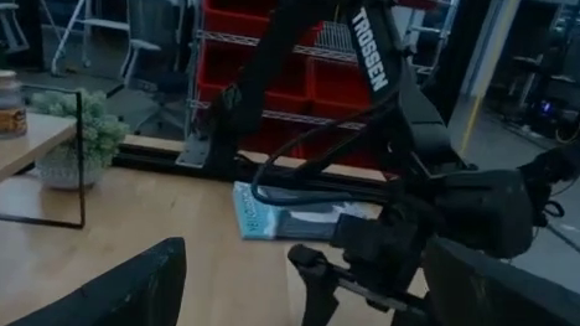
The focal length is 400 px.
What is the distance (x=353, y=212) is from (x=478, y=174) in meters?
0.348

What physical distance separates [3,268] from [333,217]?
44.9 centimetres

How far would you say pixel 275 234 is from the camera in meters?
0.565

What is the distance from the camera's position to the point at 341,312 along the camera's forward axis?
44.2 cm

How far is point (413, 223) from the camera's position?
1.144 feet

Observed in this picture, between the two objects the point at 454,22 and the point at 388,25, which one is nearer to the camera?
the point at 388,25

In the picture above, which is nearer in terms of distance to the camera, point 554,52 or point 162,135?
point 162,135

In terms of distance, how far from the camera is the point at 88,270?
0.427 metres

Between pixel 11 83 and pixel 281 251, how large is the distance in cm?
36.1

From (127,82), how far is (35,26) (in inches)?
65.58

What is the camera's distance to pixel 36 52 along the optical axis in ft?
13.511

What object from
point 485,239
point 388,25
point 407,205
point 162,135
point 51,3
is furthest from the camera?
point 51,3

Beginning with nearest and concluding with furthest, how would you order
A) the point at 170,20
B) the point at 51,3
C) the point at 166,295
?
1. the point at 166,295
2. the point at 170,20
3. the point at 51,3

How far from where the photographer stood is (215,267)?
47.8 centimetres

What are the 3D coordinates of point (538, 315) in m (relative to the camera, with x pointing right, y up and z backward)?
(0.042, -0.026, -0.068)

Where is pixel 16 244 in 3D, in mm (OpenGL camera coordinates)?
(-319, -95, -445)

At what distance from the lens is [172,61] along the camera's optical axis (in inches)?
130.27

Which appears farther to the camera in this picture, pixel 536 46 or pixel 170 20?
pixel 536 46

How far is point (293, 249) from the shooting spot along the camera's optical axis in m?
0.418

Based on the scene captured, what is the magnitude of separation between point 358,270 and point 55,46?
5.229 metres

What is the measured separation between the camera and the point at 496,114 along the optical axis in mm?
4949

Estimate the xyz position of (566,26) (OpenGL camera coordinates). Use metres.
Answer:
(2.955, 1.449, -4.501)

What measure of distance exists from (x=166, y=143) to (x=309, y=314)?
1.939 ft
